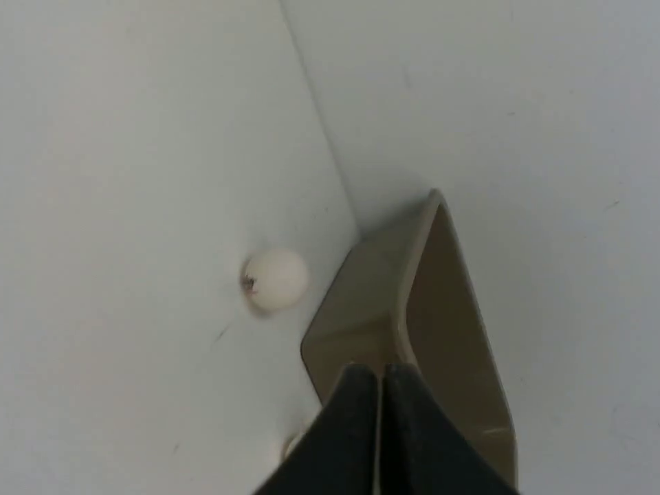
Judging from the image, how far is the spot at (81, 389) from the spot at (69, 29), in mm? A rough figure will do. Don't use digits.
one hundred sixty-two millimetres

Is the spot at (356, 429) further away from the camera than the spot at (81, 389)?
no

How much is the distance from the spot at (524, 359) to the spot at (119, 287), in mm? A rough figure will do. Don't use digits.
four hundred fifty-six millimetres

